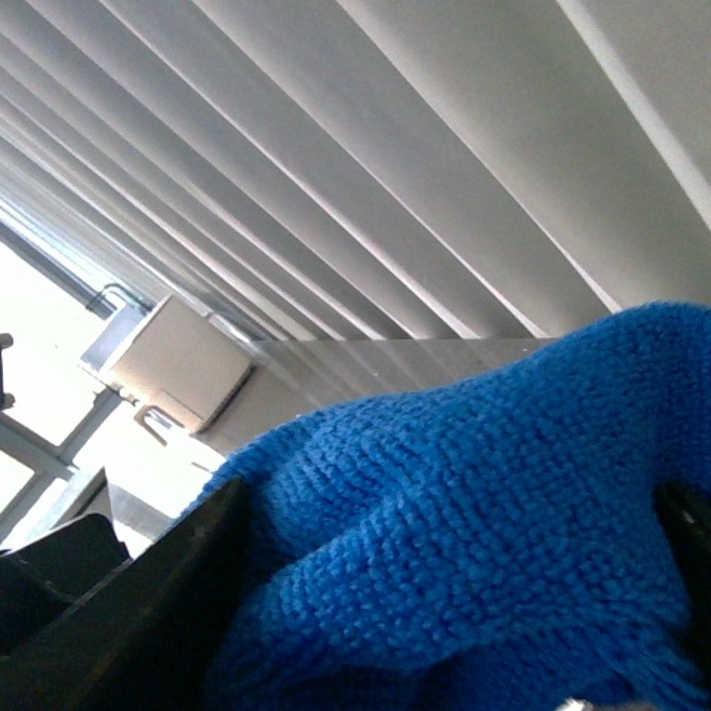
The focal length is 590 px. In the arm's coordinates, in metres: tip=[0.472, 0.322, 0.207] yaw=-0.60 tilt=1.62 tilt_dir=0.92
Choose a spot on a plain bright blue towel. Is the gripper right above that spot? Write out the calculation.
Plain bright blue towel: pixel (459, 548)
Spot straight below the gripper: (436, 495)
Offset right in the picture ≈ 0.011 m
Offset up in the picture ≈ -0.028 m
Picture right, in the arm's axes = (cos(yaw), sin(yaw)) = (cos(-0.60), sin(-0.60)) = (0.825, -0.565)
Picture up, in the arm's axes = (-sin(yaw), cos(yaw)) = (0.565, 0.825)
Move = offset right × picture right + offset up × picture up = 0.011 × (0.825, -0.565) + (-0.028) × (0.565, 0.825) = (-0.007, -0.029) m
Target = tip + move = (0.472, 0.322) + (-0.007, -0.029) = (0.465, 0.293) m
Distance to move = √((-0.007)² + (-0.029)²) = 0.030 m
Lined up (within 0.02 m)? 0.030 ≥ 0.02, so no
